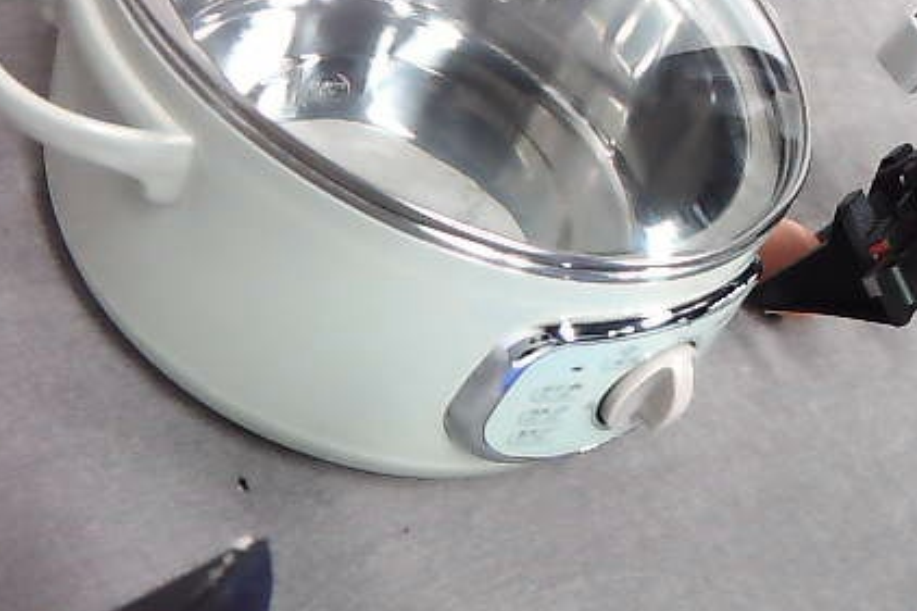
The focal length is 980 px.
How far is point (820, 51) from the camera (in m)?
0.715
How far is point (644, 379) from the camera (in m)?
0.312
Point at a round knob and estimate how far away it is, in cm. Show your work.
Position in the image: (650, 398)
Endpoints: (605, 423), (693, 370)
Size in the image = √((693 − 605)² + (423 − 370)²) = 103 px
Actual size ≈ 3.4 cm
Distance = focal length × actual size / size in the image = 980 × 3.4 / 103 = 32.3 cm
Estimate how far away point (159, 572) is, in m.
0.307
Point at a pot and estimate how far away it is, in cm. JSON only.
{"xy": [424, 138], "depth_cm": 43.4}
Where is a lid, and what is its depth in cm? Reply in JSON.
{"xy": [550, 122], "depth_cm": 42.5}
